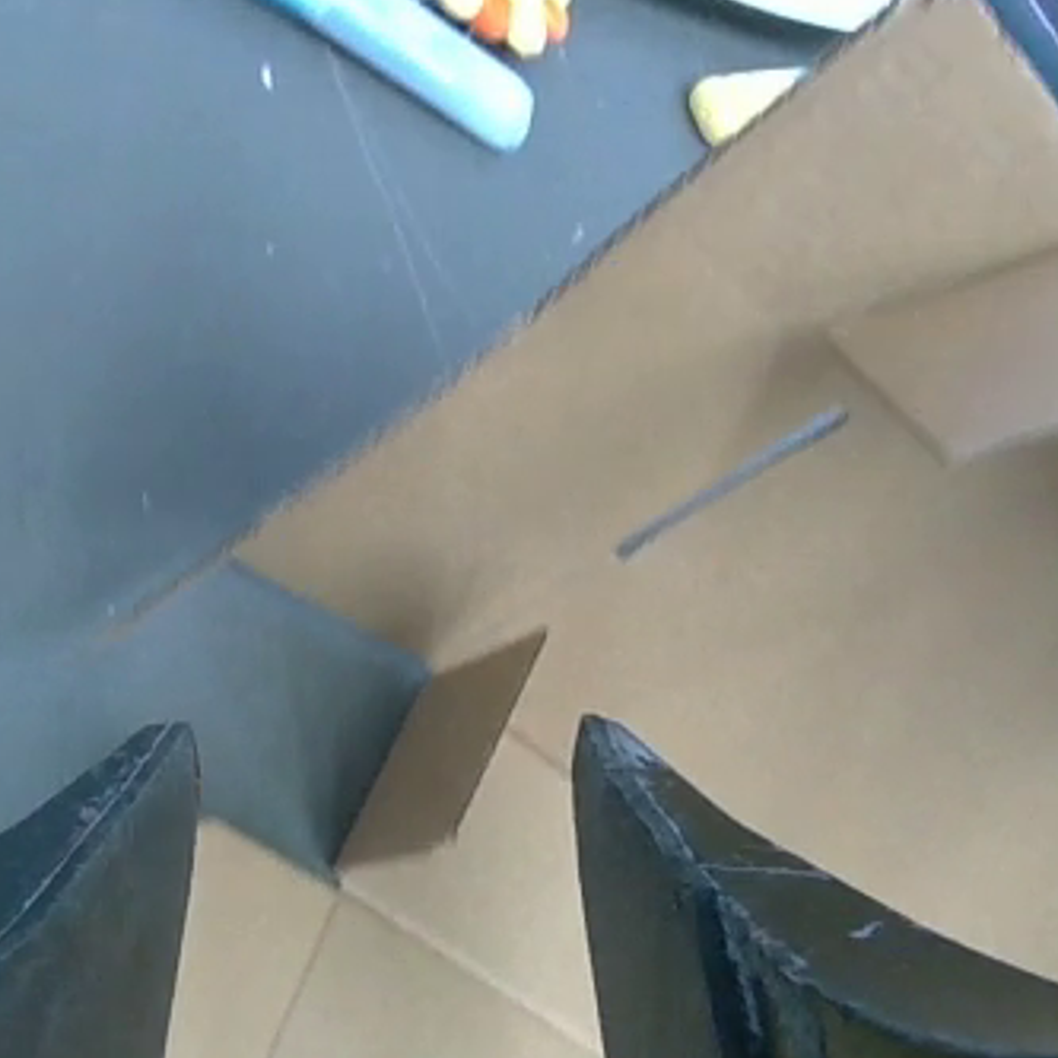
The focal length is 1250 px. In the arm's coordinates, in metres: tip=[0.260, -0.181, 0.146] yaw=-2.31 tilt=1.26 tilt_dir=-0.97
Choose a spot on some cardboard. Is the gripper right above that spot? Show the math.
Cardboard: pixel (1043, 687)
Where the gripper would land: (22, 850)
Error right in the image ≈ 0.192 m
Error up in the image ≈ 0.037 m
Image right, in the arm's axes = (cos(yaw), sin(yaw)) = (cos(-2.31), sin(-2.31)) = (-0.674, -0.739)
Image up, in the arm's axes = (-sin(yaw), cos(yaw)) = (0.739, -0.674)
Move = error right * image right + error up * image up = 0.192 * (-0.674, -0.739) + 0.037 * (0.739, -0.674) = (-0.102, -0.167) m
New position = tip + move = (0.260, -0.181) + (-0.102, -0.167) = (0.158, -0.348) m
Length of the move = sqrt((-0.102)^2 + (-0.167)^2) = 0.196 m
Lined up (within 0.02 m)? 0.196 >= 0.02, so no
